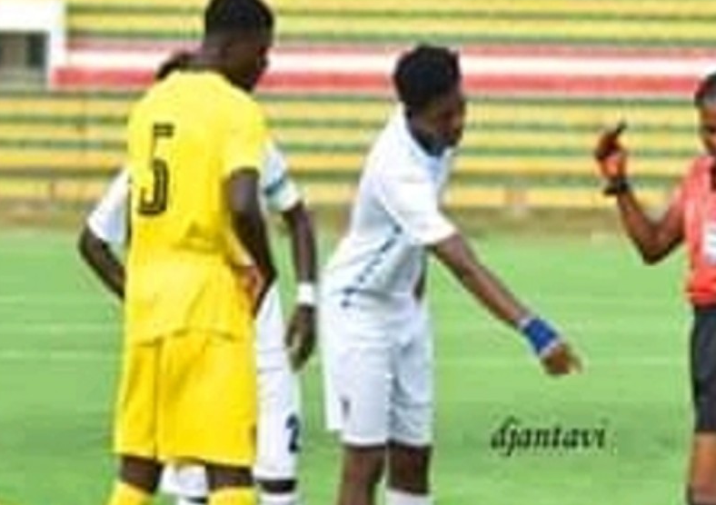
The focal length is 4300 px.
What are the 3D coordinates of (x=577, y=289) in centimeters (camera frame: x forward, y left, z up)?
(4143, -211, -35)

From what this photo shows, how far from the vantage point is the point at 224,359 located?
43.8ft

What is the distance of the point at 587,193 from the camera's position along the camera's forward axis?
5712 cm

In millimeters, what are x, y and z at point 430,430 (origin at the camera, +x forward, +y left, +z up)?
(15147, -254, -629)

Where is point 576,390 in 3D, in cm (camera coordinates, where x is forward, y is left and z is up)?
(2863, -146, -92)

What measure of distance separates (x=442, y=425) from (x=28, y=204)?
32399mm

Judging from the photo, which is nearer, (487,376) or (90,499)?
(90,499)

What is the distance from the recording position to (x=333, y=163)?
58177mm

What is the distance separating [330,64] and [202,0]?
423cm

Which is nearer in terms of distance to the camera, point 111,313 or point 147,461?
point 147,461

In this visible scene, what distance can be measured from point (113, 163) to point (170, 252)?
44.7 meters

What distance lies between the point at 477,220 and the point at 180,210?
1711 inches

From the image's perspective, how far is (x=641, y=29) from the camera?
6238cm

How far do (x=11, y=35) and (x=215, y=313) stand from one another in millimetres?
51124

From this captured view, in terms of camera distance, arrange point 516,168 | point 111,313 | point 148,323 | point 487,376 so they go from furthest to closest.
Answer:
point 516,168
point 111,313
point 487,376
point 148,323

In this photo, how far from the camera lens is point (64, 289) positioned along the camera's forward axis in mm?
40705

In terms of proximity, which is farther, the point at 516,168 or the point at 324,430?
the point at 516,168

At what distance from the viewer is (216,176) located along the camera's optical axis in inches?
523

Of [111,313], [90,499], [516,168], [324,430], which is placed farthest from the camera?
[516,168]

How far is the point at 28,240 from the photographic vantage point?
170 feet

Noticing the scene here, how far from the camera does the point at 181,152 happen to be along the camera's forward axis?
13.3 metres

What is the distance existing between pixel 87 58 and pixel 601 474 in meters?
41.3

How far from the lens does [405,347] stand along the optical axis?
48.8ft
